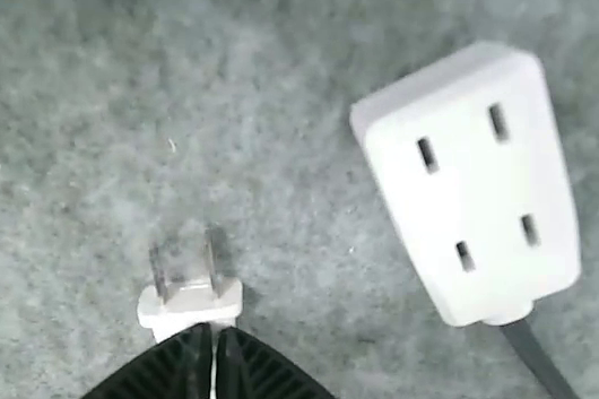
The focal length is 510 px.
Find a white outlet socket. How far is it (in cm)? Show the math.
Pixel: (466, 183)
Opposite edges: (432, 65), (534, 299)
Size in the image = sqrt((534 - 432)^2 + (299 - 65)^2) = 255 px
Real size ≈ 4.8 cm
Distance from the camera = focal length * real size / size in the image = 510 * 4.8 / 255 = 9.6 cm
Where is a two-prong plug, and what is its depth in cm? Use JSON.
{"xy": [189, 294], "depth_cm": 12.1}
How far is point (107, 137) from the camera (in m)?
0.105
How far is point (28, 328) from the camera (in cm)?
13.0
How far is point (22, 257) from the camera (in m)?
0.120
